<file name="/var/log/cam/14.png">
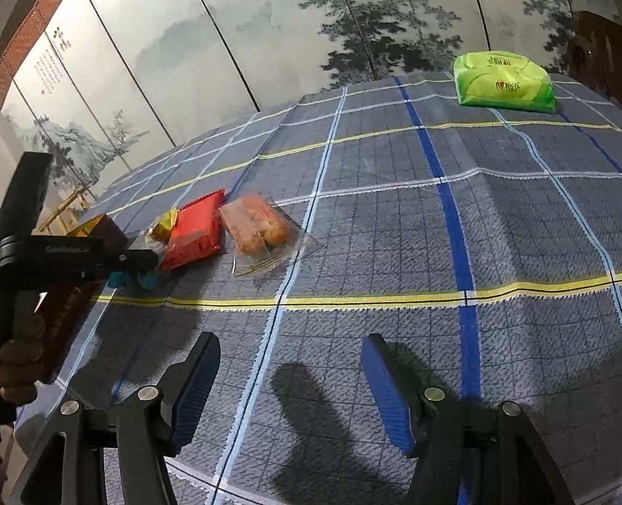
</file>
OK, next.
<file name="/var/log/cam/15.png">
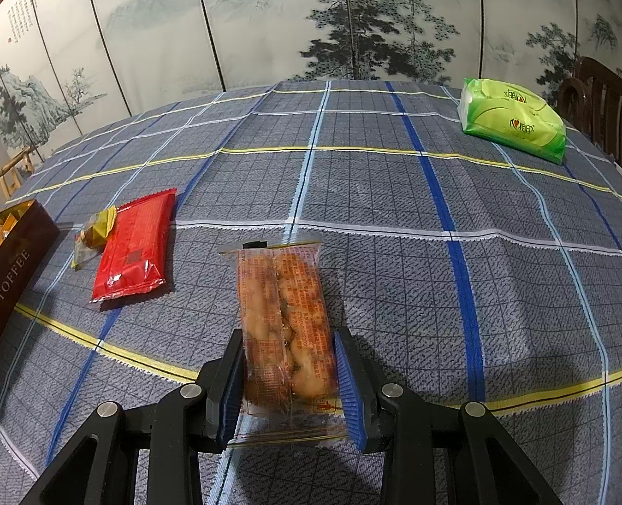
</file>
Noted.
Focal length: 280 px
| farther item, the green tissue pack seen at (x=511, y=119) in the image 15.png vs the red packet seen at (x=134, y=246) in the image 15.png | green tissue pack |
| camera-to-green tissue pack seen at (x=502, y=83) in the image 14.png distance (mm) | 232 |
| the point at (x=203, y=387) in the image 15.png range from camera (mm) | 74 |
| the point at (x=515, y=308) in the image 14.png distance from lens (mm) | 110 |
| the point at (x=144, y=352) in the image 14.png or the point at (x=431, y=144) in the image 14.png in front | point at (x=144, y=352) in the image 14.png |
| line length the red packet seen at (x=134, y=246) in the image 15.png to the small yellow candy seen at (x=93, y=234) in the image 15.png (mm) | 56 |
